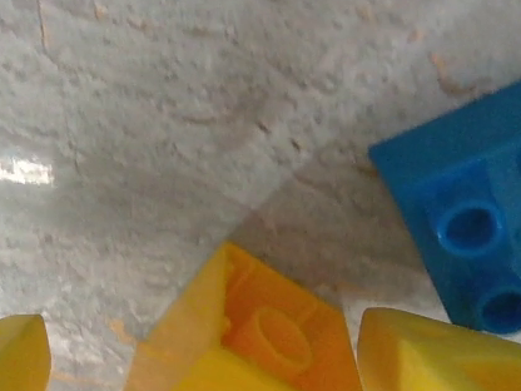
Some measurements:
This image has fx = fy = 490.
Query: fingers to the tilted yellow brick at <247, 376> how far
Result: 1.7 cm.
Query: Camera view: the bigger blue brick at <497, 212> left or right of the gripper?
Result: Right.
